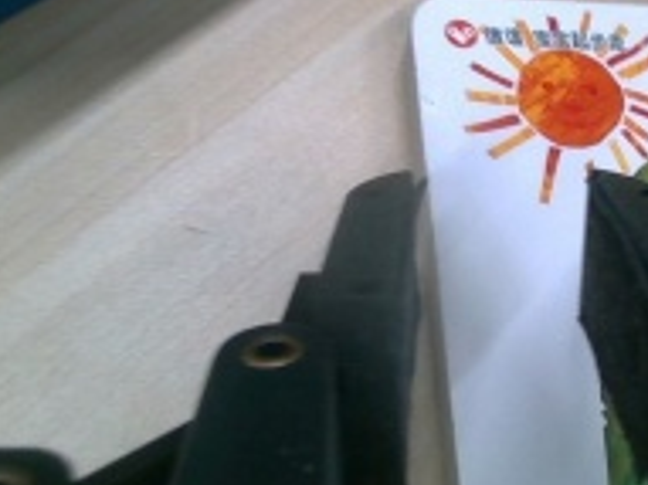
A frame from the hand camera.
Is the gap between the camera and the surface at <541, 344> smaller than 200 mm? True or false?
True.
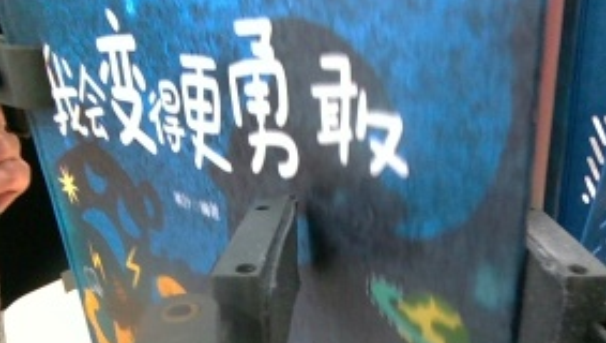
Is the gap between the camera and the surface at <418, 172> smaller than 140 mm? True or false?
True.
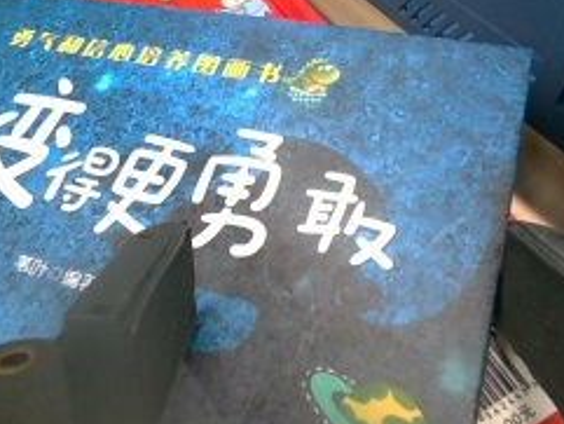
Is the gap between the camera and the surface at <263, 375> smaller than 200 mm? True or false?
True.
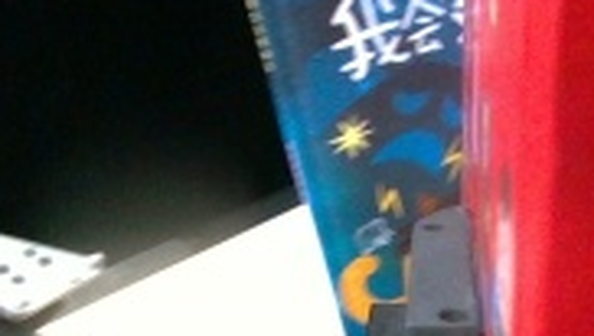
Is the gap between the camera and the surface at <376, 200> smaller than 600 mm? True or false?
True.
